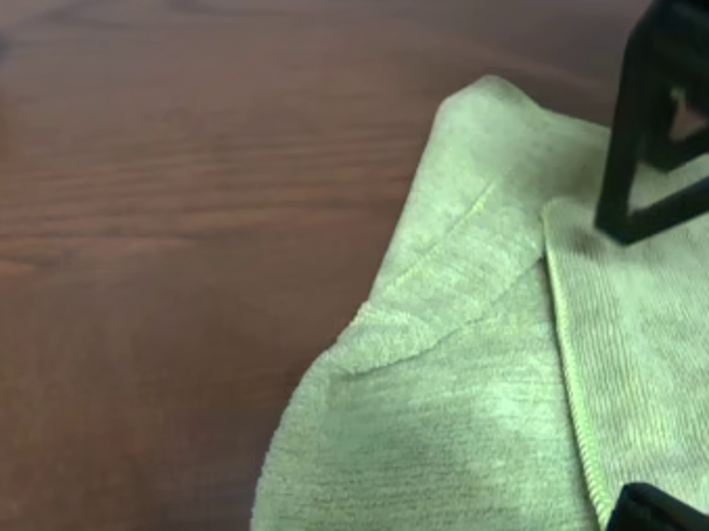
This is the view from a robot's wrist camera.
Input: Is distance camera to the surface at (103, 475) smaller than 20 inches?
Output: Yes.
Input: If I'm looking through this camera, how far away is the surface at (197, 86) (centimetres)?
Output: 40.4 centimetres.
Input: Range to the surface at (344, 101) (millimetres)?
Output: 400 millimetres.
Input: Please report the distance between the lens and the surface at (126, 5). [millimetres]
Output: 477 millimetres.
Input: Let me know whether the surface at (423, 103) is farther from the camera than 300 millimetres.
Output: Yes.
